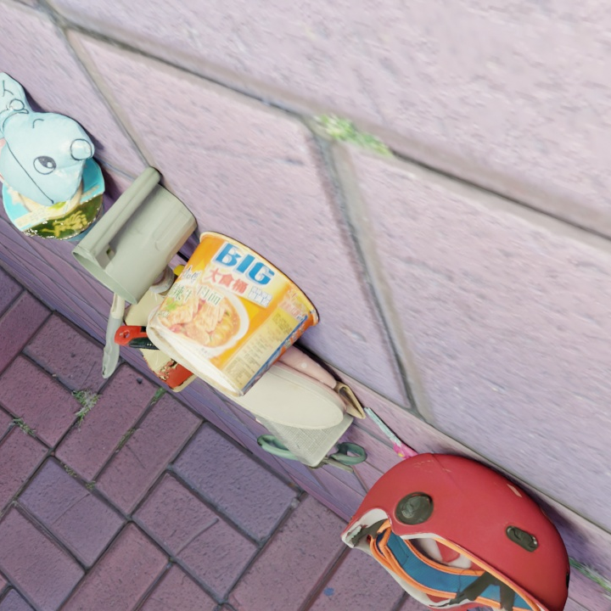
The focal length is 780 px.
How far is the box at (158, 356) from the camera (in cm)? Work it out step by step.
Opposite edges: (133, 304), (190, 382)
Actual size parallel to the image plane: about 14.8 cm
Apparent size = sqrt((190 - 133)^2 + (382 - 304)^2) = 97 px
Depth = focal length * actual size / apparent size = 780 * 14.8 / 97 = 119.0 cm
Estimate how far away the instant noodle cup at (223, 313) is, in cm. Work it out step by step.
Opposite edges: (199, 238), (318, 320)
Actual size parallel to the image plane: about 14.8 cm
Apparent size = sqrt((318 - 199)^2 + (320 - 238)^2) = 145 px
Depth = focal length * actual size / apparent size = 780 * 14.8 / 145 = 79.6 cm
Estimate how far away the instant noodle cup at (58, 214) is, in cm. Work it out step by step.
Opposite edges: (2, 199), (102, 199)
Actual size parallel to the image plane: about 11.5 cm
Apparent size = 102 - 2 = 100 px
Depth = focal length * actual size / apparent size = 780 * 11.5 / 100 = 89.7 cm
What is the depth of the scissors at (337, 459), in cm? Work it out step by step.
Opposite edges: (258, 445), (367, 455)
Actual size parallel to the image plane: about 17.1 cm
Apparent size = sqrt((367 - 258)^2 + (455 - 445)^2) = 109 px
Depth = focal length * actual size / apparent size = 780 * 17.1 / 109 = 122.4 cm
